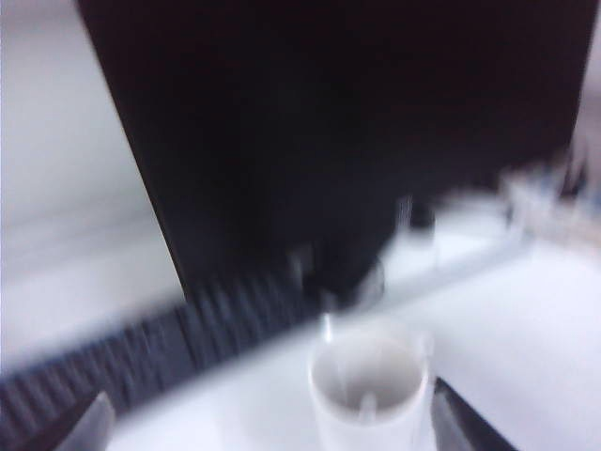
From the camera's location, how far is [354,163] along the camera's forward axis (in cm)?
46.3

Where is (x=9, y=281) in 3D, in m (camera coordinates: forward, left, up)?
(0.549, 0.384, -0.070)

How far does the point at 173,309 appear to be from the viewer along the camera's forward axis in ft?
1.760

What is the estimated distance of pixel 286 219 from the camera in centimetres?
46.2

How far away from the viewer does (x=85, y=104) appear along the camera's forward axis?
51.8 cm

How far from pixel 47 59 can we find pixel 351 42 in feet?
1.136

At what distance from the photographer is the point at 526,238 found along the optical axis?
615 mm

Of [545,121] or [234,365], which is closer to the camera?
[234,365]

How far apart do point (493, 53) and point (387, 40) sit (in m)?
0.139

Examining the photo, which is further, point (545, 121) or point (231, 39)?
point (545, 121)

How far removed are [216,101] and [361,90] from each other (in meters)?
0.144

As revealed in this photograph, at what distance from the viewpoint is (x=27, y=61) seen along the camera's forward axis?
1.557 feet

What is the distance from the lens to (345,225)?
1.640 feet

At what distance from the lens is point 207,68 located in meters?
0.356

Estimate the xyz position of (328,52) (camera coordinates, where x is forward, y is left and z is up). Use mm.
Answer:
(390, -18, 159)

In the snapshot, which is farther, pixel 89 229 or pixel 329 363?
pixel 89 229

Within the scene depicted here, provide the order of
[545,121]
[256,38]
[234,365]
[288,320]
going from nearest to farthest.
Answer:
1. [256,38]
2. [234,365]
3. [288,320]
4. [545,121]

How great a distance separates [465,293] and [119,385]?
413mm

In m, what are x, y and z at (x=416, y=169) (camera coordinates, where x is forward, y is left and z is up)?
(0.504, -0.128, 0.067)

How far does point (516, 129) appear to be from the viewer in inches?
21.19

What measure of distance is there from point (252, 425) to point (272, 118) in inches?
11.72

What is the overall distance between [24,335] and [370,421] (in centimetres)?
53.0

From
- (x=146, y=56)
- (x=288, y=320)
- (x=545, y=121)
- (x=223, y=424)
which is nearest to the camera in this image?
(x=146, y=56)
